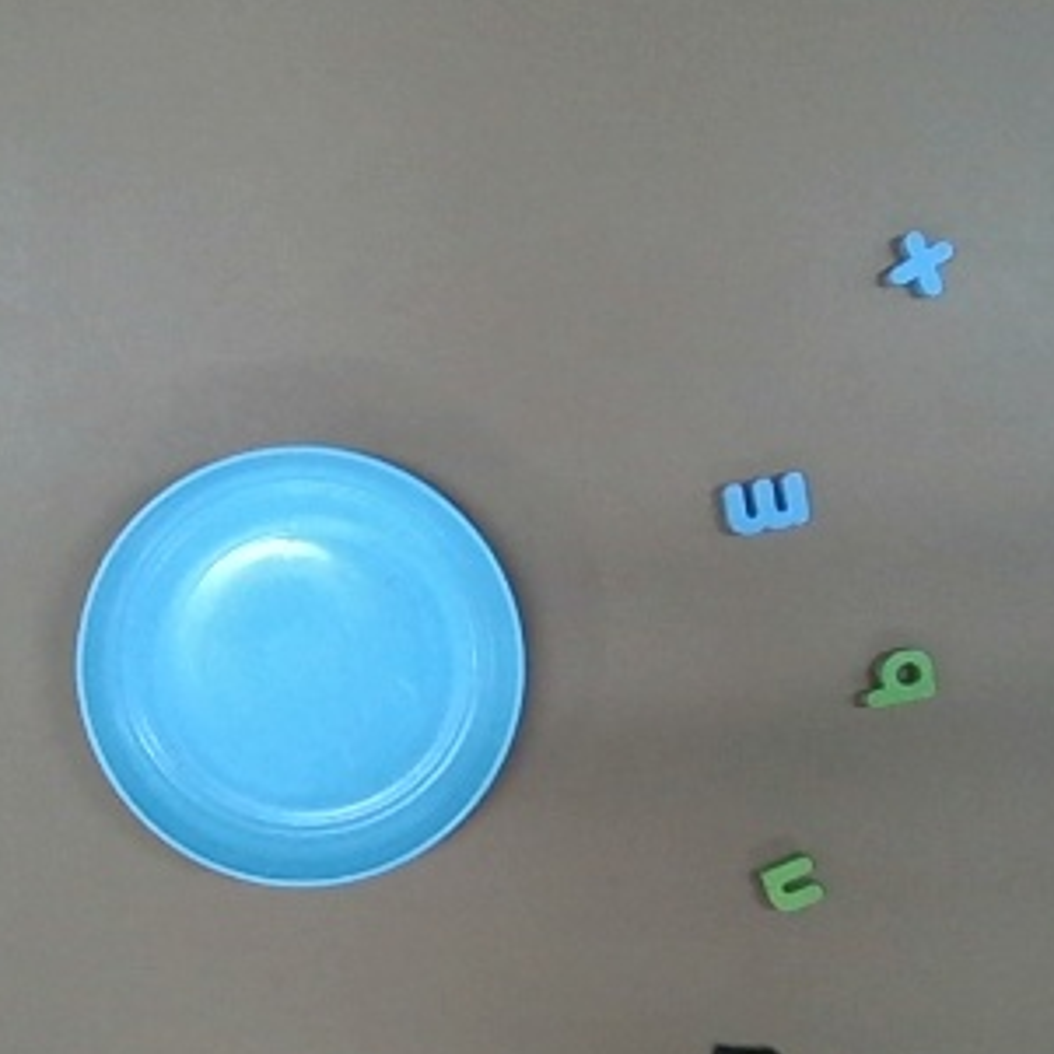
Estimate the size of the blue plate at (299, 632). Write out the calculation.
True span: about 19.8 cm
Edges: (78, 667), (523, 667)
Span in pixels = 523 - 78 = 445 px
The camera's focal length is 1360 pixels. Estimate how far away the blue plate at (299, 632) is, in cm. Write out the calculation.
Depth = focal length * true span / span in pixels = 1360 * 19.8 / 445 = 60.5 cm
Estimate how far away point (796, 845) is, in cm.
64.3
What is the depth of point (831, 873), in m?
0.645
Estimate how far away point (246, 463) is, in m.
0.595
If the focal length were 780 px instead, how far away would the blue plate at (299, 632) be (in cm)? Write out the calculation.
Depth = focal length * true span / span in pixels = 780 * 19.8 / 445 = 34.7 cm
